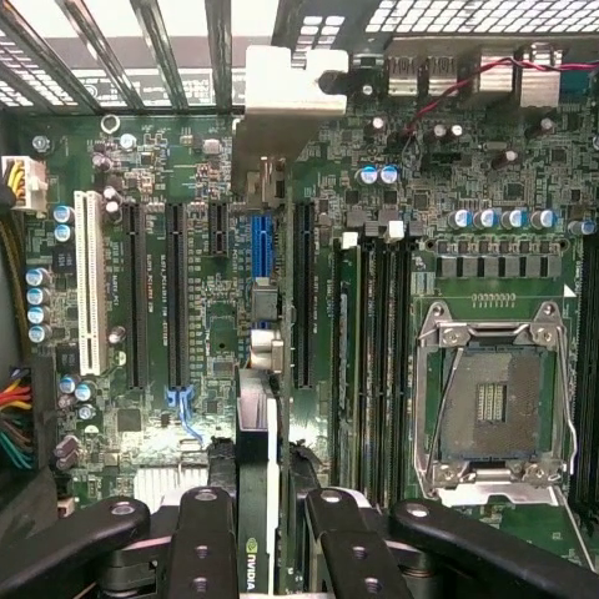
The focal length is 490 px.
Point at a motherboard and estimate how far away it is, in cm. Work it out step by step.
Pixel: (434, 237)
Edges: (33, 340), (582, 340)
Apparent size = 582 − 33 = 549 px
Physical size ≈ 27.2 cm
Depth = focal length × physical size / apparent size = 490 × 27.2 / 549 = 24.3 cm
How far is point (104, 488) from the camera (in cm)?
25.1
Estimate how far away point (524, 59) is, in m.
0.20
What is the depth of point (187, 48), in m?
0.17
